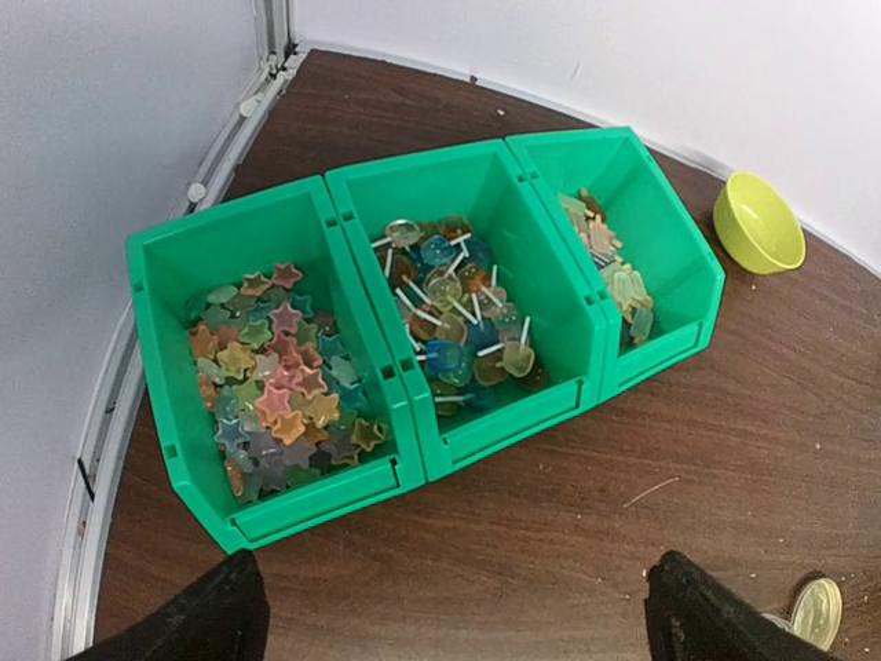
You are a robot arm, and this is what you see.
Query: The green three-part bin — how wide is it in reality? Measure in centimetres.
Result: 18.3 centimeters
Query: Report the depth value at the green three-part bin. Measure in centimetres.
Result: 24.7 centimeters
